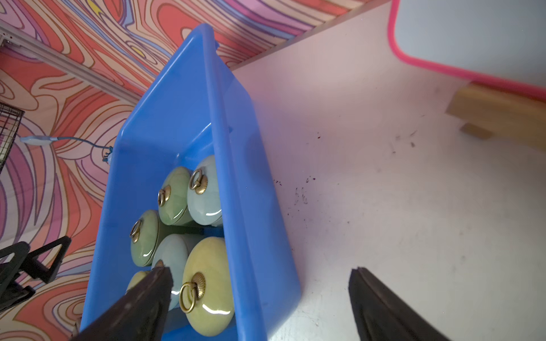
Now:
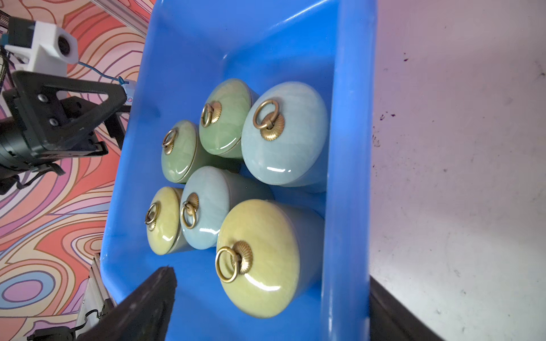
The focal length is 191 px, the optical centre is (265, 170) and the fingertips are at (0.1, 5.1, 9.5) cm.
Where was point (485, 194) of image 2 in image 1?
[373, 241]
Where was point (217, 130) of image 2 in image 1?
[170, 203]
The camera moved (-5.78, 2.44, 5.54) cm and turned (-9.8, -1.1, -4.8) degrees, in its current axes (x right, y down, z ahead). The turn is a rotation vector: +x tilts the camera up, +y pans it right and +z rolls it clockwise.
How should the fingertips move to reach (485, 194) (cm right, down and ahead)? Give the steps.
In image 1: (373, 241)
Lens distortion: small
Without the rotation = (373, 241) rotated by (9.8, 1.1, 4.8) degrees = (368, 215)
Shift in x = 368 - 485 = -117 px
Pixels from centre = 368 - 265 = 103 px
Depth = (focal length * move right - pixels from centre * move ahead) / shift = (191 * (-5.78) - 103 * 5.54) / (-117) = (-1103.98 - 570.62) / (-117) = -1674.6 / (-117) = 14.3 cm
Right of the camera: about 16.6 cm
Down from the camera: about 1.7 cm
Offset = (right, down, depth) - fingertips = (16.6, 1.7, 14.3) - (0.1, 5.1, 9.5) = (16.5, -3.4, 4.8) cm
Between the fingers? no
